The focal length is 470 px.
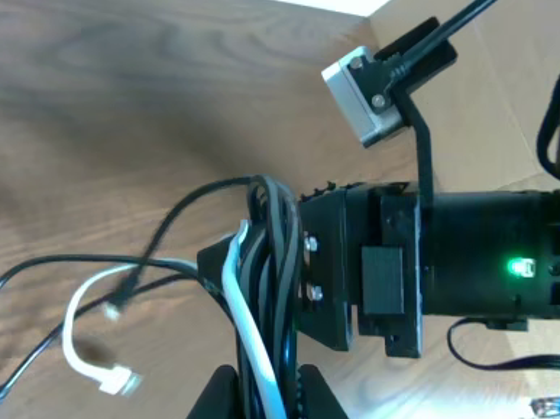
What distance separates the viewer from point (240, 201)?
525 millimetres

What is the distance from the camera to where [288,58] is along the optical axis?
0.70 metres

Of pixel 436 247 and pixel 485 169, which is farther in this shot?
pixel 485 169

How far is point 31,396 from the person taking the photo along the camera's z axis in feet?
1.03

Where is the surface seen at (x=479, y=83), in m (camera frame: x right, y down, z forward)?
(0.361, -0.229, 0.864)

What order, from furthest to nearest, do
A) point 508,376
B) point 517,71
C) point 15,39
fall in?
point 508,376, point 517,71, point 15,39

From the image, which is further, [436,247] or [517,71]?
[517,71]

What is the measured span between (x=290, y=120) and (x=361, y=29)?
37.9cm

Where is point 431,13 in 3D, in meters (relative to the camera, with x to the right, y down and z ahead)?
(0.281, -0.363, 0.886)

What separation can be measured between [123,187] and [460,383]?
612mm

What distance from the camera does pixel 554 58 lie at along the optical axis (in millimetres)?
789

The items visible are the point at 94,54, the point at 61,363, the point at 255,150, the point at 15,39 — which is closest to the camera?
the point at 61,363

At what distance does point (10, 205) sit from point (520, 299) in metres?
0.34

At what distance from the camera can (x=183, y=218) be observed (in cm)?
46.1

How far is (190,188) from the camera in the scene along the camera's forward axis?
0.48 metres

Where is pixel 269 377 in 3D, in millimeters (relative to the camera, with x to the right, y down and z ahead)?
(-2, 28, 77)

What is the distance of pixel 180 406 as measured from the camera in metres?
0.39

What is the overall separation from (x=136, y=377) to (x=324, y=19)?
0.68 metres

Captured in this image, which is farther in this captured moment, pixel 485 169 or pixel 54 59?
pixel 485 169

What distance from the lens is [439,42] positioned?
194mm

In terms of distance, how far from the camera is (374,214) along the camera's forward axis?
0.614ft

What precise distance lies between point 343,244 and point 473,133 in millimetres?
797

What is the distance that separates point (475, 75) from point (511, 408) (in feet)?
1.99
